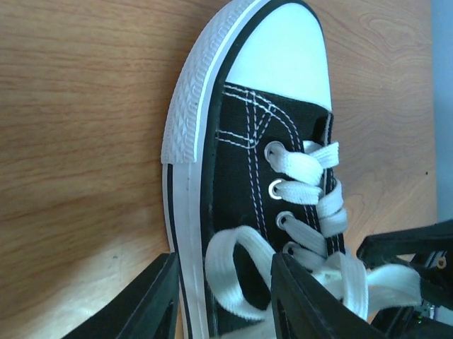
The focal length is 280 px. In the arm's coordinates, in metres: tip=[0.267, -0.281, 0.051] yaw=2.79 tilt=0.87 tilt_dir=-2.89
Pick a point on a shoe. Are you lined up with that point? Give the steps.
Shoe: pixel (252, 190)
Going straight down, the gripper lands at: (209, 264)
Offset right in the picture ≈ 0.025 m
Offset up in the picture ≈ 0.026 m
Picture right, in the arm's axes = (cos(yaw), sin(yaw)) = (cos(2.79), sin(2.79)) = (-0.939, 0.344)
Picture up, in the arm's axes = (-sin(yaw), cos(yaw)) = (-0.344, -0.939)
Move = offset right × picture right + offset up × picture up = 0.025 × (-0.939, 0.344) + 0.026 × (-0.344, -0.939) = (-0.032, -0.016) m
New position = tip + move = (0.267, -0.281) + (-0.032, -0.016) = (0.235, -0.297) m
Distance to move = √((-0.032)² + (-0.016)²) = 0.036 m
Lined up (within 0.02 m)? 0.036 ≥ 0.02, so no
